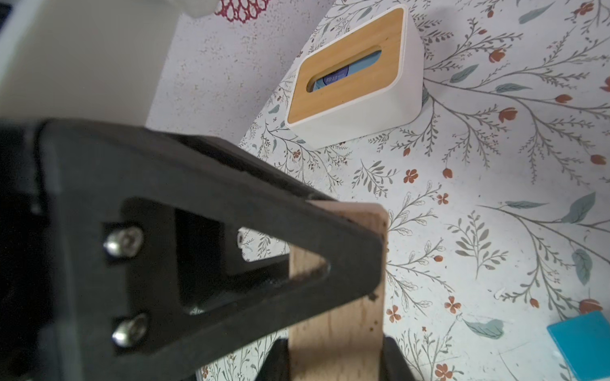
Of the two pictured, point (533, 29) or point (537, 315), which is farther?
point (533, 29)

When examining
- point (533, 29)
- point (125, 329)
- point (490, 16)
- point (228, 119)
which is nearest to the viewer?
point (125, 329)

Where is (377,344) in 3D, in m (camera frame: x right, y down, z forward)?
(0.022, 0.043, 0.077)

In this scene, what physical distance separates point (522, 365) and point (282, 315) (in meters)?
0.206

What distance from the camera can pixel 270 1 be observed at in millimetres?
583

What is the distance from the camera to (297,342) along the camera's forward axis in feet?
0.264

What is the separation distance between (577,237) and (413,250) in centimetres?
12.3

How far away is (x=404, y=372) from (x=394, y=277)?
0.201 m

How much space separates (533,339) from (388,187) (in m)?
0.179

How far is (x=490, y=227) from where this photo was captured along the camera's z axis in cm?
21.6

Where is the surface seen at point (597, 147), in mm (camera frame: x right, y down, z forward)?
(228, -32, 186)

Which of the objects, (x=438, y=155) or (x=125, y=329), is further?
(x=438, y=155)

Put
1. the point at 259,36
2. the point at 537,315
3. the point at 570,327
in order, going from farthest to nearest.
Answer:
the point at 259,36, the point at 537,315, the point at 570,327

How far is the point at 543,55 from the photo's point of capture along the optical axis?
9.42 inches

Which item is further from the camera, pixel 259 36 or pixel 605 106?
pixel 259 36

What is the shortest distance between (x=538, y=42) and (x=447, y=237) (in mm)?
205

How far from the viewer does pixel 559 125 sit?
0.685ft

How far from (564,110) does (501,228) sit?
0.111 metres

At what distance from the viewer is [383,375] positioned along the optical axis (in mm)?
74

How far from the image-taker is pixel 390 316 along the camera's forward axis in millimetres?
247

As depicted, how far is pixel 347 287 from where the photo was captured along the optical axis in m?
0.073

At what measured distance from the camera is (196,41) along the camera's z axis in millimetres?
562

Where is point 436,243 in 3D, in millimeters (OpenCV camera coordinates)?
(126, 47, 243)
